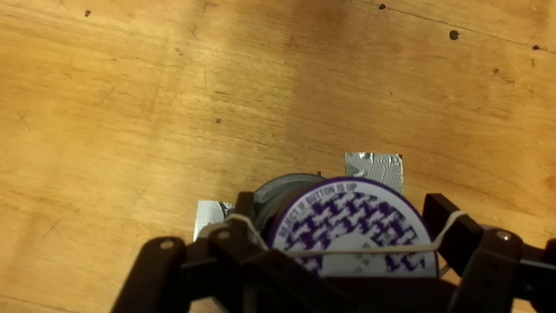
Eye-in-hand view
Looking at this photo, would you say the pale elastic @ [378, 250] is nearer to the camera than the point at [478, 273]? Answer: nope
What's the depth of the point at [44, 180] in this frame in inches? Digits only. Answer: 9.7
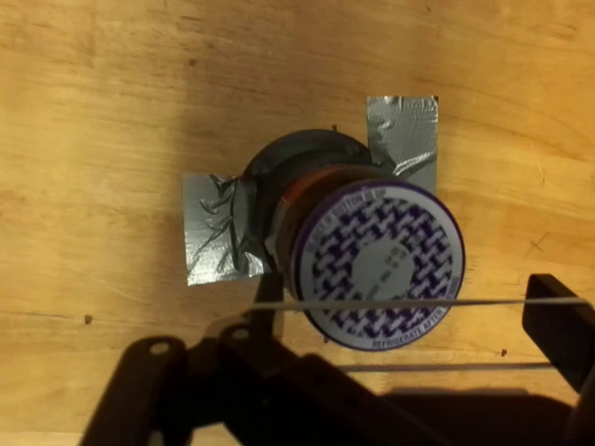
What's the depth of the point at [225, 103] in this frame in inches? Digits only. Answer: 10.9
